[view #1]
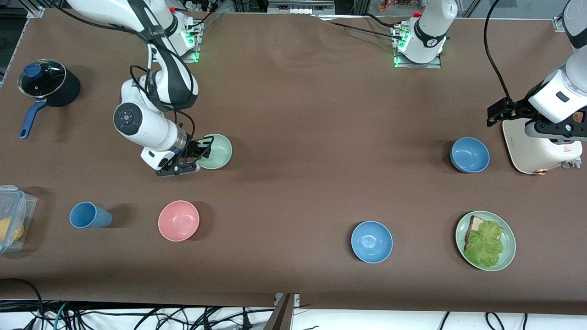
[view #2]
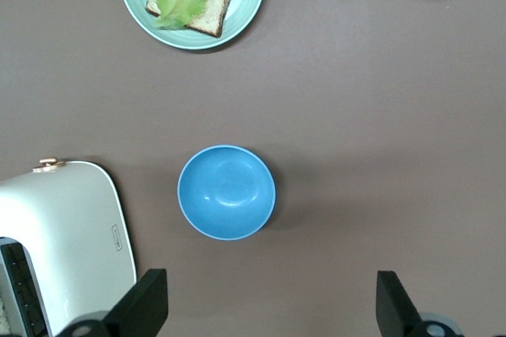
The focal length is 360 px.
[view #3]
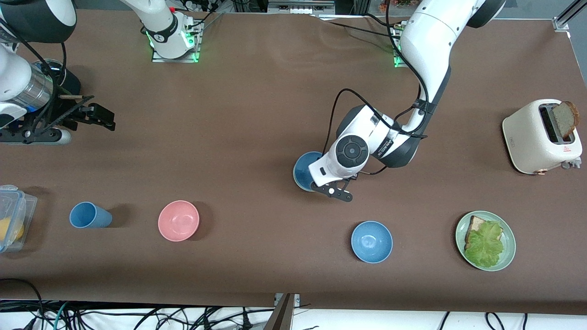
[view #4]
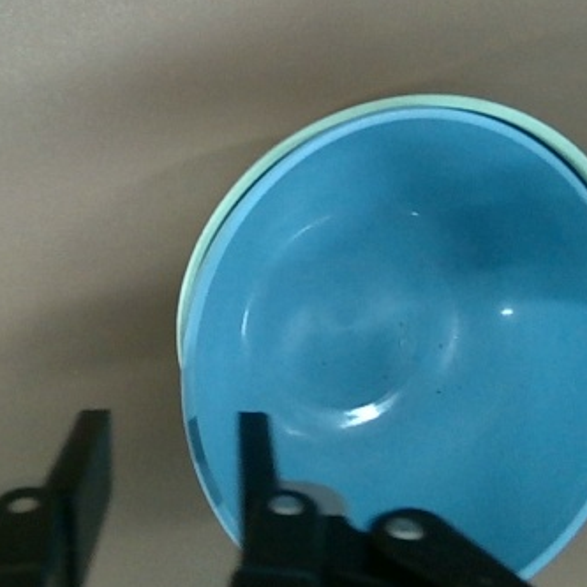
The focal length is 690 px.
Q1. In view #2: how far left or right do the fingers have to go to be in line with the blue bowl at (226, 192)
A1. 92 millimetres left.

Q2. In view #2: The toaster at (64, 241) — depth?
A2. 405 millimetres.

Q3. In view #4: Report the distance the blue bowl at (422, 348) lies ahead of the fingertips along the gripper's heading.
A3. 78 millimetres.

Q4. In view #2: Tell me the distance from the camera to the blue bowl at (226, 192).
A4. 524 millimetres.

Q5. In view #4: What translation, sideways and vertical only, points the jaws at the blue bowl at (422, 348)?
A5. 84 millimetres right, then 1 millimetre up.

